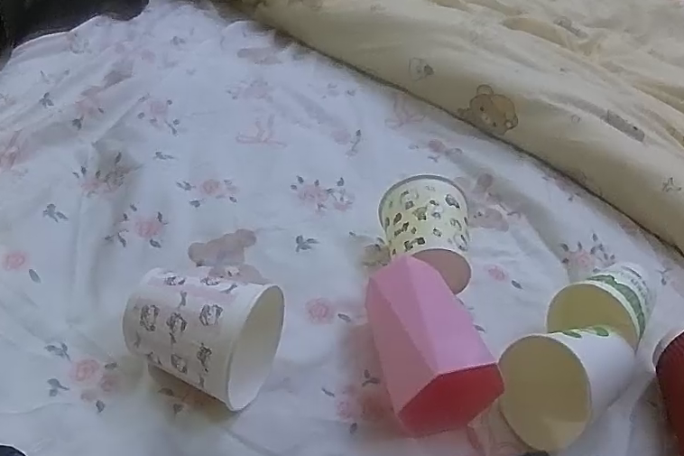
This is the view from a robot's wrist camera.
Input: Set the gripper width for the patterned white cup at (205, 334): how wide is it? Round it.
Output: The patterned white cup at (205, 334) measures 2 inches across.
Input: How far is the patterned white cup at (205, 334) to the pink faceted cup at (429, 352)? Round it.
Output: A string stretched from the patterned white cup at (205, 334) to the pink faceted cup at (429, 352) would measure 5 inches.
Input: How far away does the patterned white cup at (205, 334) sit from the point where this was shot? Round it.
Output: The estimated depth of the patterned white cup at (205, 334) from the camera is 11 inches.
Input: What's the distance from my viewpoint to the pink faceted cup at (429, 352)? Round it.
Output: In this image, the depth of the pink faceted cup at (429, 352) is roughly 11 inches.
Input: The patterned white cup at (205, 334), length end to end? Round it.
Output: The longest side of the patterned white cup at (205, 334) is approximately 4 inches.
